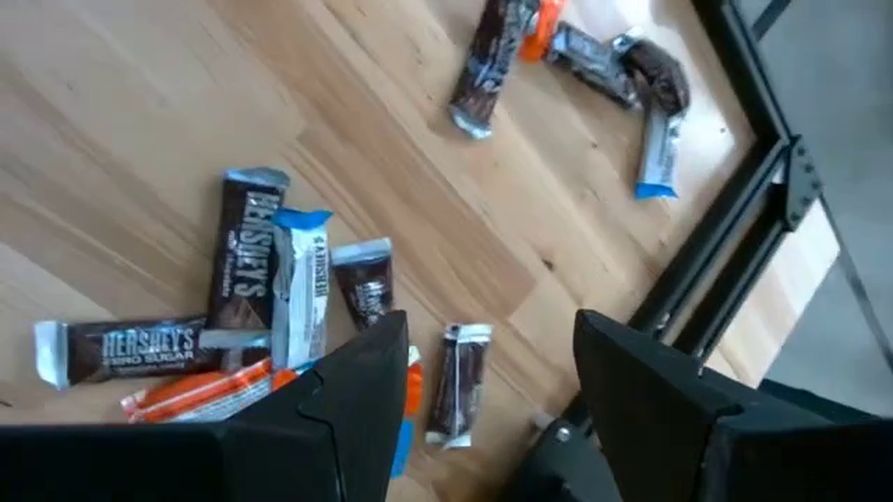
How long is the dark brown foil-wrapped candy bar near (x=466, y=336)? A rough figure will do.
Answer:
3 inches.
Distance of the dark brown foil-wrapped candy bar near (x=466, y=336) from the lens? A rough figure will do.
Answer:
11 inches.
